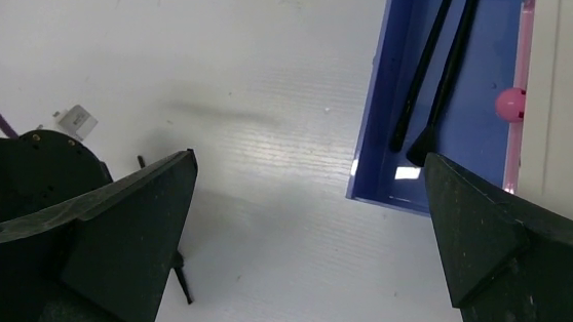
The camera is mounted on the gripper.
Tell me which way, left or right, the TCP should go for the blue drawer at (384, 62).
Right.

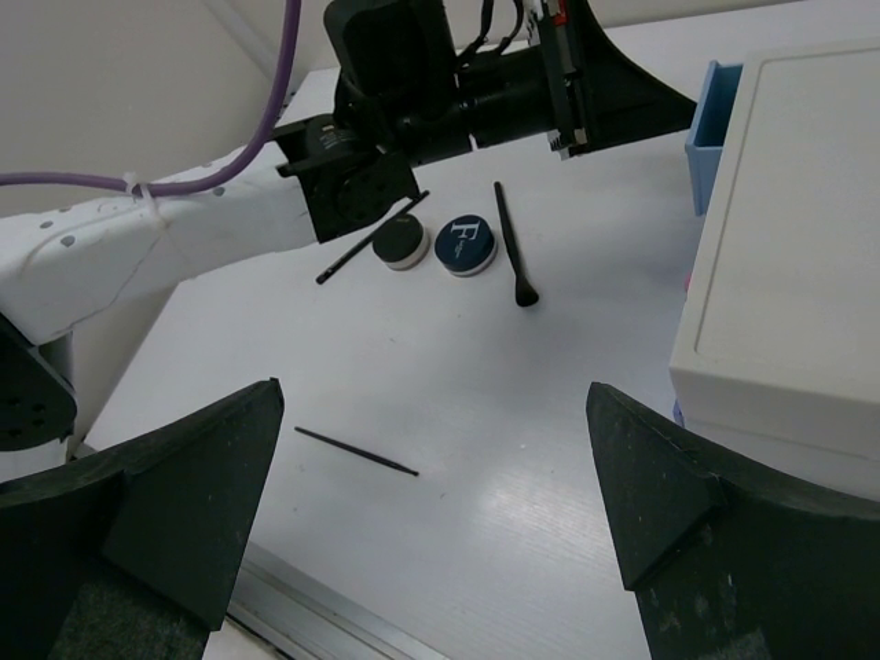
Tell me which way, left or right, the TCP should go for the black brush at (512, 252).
Right.

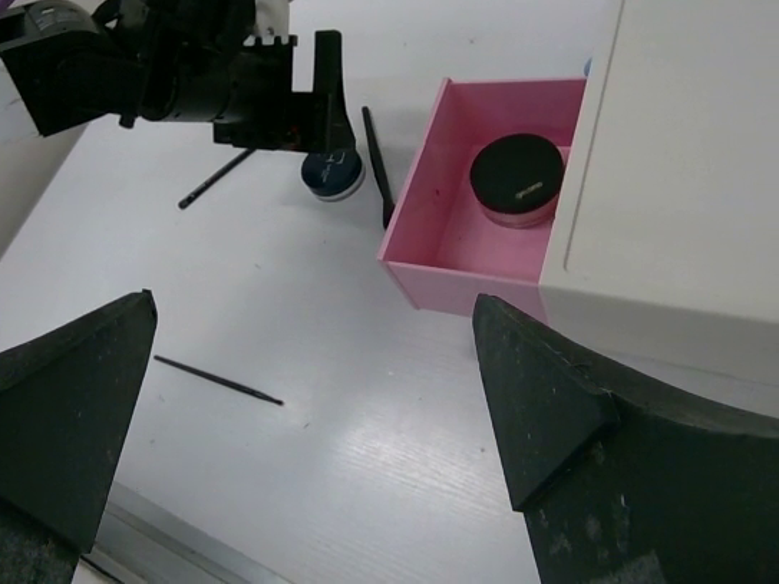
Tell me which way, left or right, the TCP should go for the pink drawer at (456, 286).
Right.

